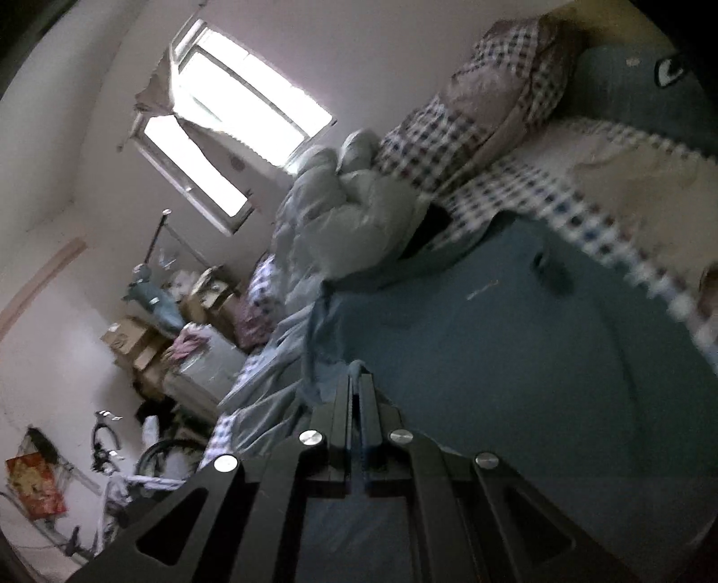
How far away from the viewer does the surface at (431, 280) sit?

51.2 cm

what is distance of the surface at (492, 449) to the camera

22.2 cm

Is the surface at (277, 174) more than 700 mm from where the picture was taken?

yes

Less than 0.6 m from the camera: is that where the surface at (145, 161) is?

no

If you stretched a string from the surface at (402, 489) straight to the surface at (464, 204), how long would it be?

70.2 cm

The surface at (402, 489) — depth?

6.5 cm

